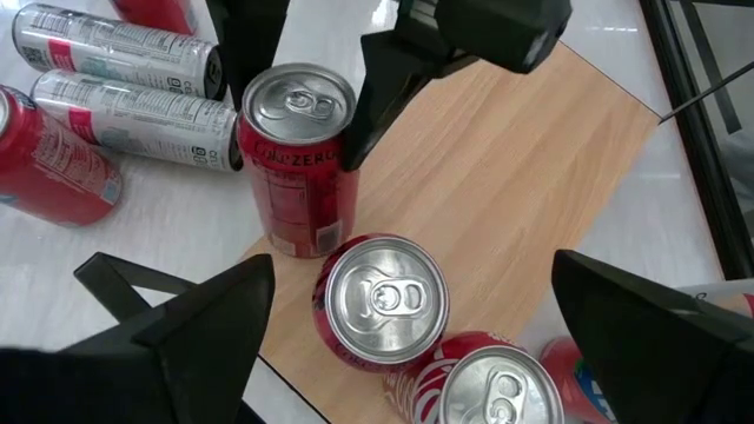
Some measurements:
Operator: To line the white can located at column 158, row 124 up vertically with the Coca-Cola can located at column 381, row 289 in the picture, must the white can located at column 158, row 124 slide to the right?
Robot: yes
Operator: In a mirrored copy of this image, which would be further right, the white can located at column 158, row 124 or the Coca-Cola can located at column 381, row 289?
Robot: the white can
